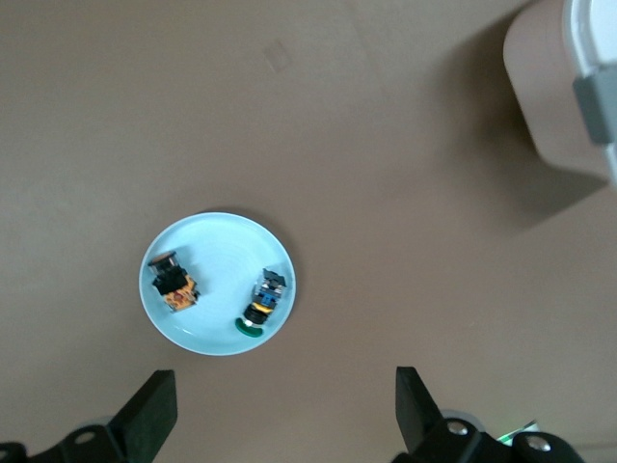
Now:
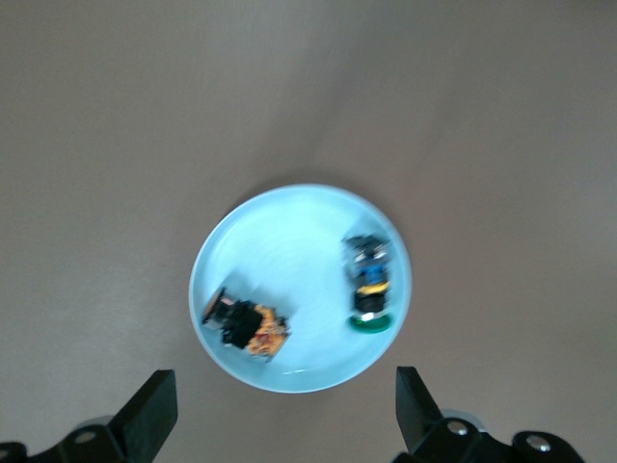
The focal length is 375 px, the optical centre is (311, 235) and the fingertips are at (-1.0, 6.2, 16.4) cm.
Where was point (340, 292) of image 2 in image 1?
[242, 299]
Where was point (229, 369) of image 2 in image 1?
[144, 303]
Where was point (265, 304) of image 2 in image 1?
[193, 277]
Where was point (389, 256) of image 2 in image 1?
[283, 295]
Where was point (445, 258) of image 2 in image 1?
[317, 318]
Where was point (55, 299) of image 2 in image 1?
[66, 193]
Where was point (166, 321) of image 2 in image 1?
[125, 249]
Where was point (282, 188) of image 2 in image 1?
[246, 218]
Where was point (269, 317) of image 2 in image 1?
[190, 286]
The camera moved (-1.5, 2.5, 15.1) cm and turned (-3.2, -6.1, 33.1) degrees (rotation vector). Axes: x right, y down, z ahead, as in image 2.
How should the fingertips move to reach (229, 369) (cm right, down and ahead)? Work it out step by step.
Match in image 1: (144, 303)
Lens distortion: small
Corrected for the turn = (144, 303) rotated by (3.2, 6.1, -33.1) degrees = (244, 346)
Shift in y = 346 - 369 = -23 px
Pixels from centre = 346 - 235 = 111 px
Depth = (focal length * move down - pixels from centre * move ahead) / shift = (375 * 2.5 - 111 * 15.1) / (-23) = (937.5 - 1676.1) / (-23) = -738.6 / (-23) = 32.1 cm
Right of the camera = (x - centre x) * depth / focal length = (229 - 311) * 32.1 / 375 = -7.0 cm
Down from the camera = (y - centre y) * depth / focal length = (369 - 235) * 32.1 / 375 = 11.5 cm
Offset = (right, down, depth) - fingertips = (-7.0, 11.5, 32.1) - (-1.0, 6.2, 16.4) = (-6.0, 5.3, 15.7) cm
Between the fingers? no
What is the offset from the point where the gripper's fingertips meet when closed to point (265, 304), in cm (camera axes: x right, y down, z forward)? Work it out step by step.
Match in image 1: (193, 277)
Lens distortion: small
Corrected for the turn = (193, 277) rotated by (3.2, 6.1, -33.1) degrees = (269, 301)
Shift in x = 269 - 265 = 4 px, too small to triangulate
Estimated depth ≈ 33.1 cm
Right of the camera = (x - centre x) * depth / focal length = (265 - 311) * 33.1 / 375 = -4.1 cm
Down from the camera = (y - centre y) * depth / focal length = (304 - 235) * 33.1 / 375 = 6.1 cm
Offset = (right, down, depth) - fingertips = (-4.1, 6.1, 33.1) - (-1.0, 6.2, 16.4) = (-3.1, -0.1, 16.7) cm
Between the fingers? no
